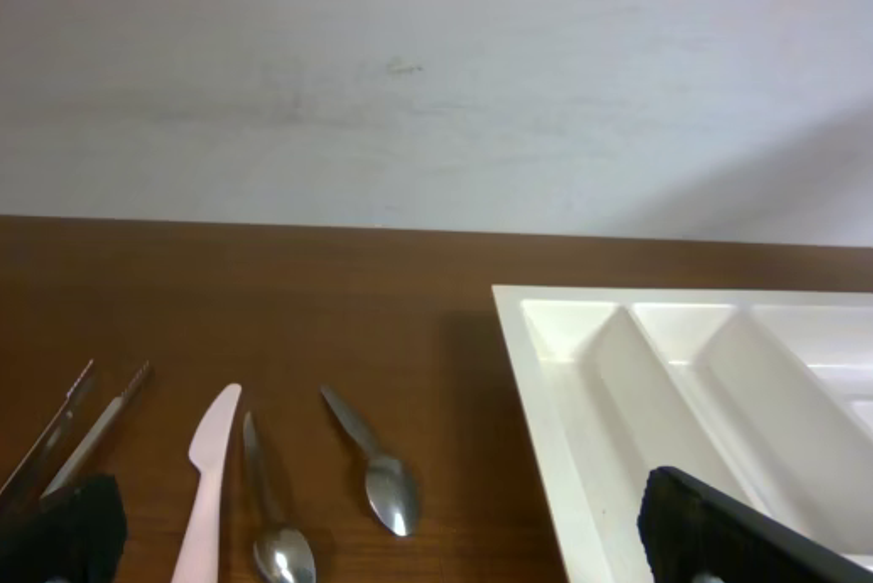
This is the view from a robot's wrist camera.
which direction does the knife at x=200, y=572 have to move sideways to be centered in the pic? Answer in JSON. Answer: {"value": "right"}
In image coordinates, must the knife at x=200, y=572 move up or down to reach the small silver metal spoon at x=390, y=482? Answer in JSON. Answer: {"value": "up"}
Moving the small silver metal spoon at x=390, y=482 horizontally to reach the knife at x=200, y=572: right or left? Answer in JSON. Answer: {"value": "left"}
